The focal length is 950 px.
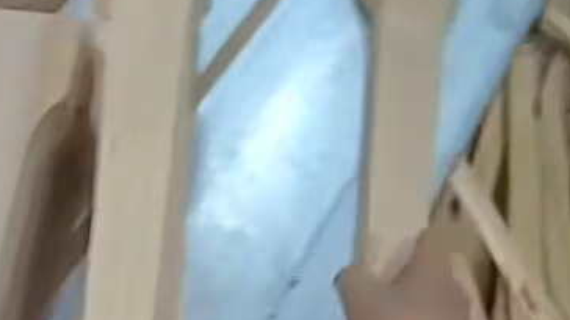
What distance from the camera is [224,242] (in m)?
0.72

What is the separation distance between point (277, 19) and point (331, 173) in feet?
0.53

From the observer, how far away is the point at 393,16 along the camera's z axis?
0.79m

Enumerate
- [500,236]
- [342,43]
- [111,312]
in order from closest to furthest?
1. [111,312]
2. [342,43]
3. [500,236]

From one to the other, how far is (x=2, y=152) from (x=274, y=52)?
326 millimetres

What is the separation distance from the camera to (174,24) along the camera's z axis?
61.8 centimetres

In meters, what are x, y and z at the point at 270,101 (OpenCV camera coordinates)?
(-0.014, -0.051, 0.825)

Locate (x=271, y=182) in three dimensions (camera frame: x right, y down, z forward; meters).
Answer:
(-0.012, 0.019, 0.776)

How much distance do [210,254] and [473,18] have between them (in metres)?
0.35

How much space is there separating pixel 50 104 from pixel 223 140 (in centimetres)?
21.4

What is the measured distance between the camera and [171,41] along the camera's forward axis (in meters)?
0.61

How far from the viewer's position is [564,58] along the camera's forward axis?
1.94 m

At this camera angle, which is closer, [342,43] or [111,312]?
[111,312]

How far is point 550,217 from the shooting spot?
1.71m

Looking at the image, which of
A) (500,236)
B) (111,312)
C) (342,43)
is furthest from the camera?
(500,236)

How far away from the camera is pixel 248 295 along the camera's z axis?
69.9 centimetres

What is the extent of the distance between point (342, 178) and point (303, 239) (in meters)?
0.07

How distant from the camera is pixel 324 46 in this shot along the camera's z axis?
0.86 metres

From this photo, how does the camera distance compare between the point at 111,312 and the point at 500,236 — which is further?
the point at 500,236

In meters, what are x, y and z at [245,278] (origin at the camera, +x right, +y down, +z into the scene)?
(-0.030, 0.088, 0.708)

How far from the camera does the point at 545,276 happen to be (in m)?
1.64

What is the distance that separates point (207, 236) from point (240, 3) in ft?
0.79
